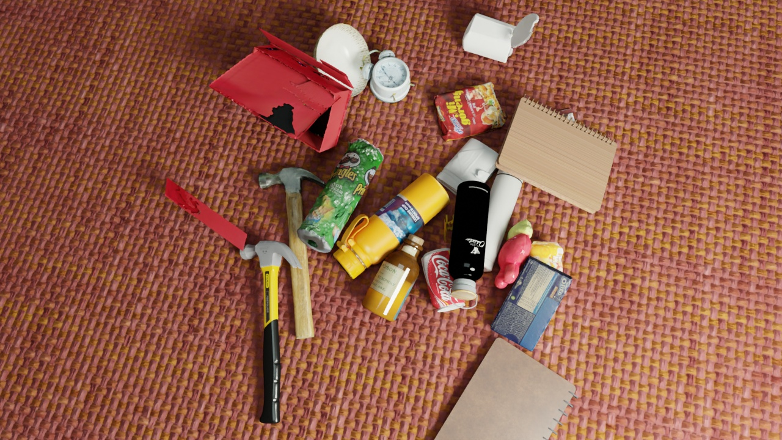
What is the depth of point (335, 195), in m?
1.006
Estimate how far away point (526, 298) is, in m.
0.967
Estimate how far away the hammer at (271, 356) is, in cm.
100.4
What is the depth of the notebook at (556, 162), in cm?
106.4
